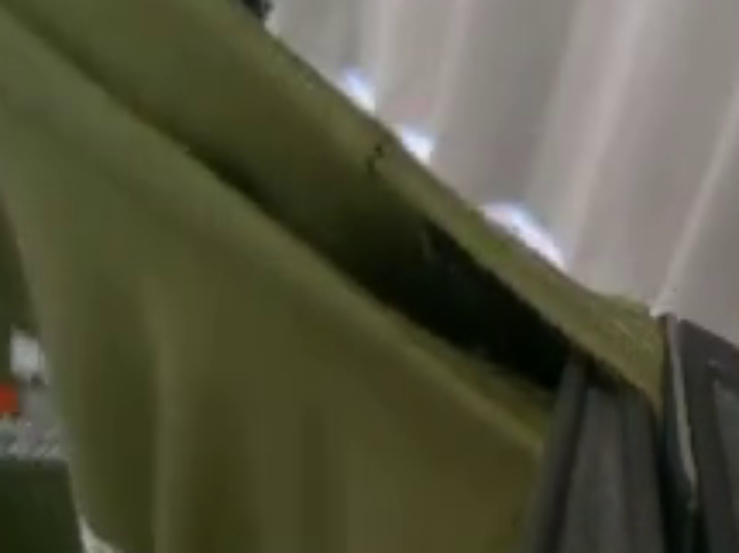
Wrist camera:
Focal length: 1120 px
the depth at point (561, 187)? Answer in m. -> ~1.530 metres.
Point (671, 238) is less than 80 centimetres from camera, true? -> No.
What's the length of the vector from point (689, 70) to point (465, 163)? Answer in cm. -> ~40.1 centimetres.
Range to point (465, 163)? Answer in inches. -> ~63.3 inches.
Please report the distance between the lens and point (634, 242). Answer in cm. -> ~144.5 centimetres.
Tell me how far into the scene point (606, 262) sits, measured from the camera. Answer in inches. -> ~58.4 inches.
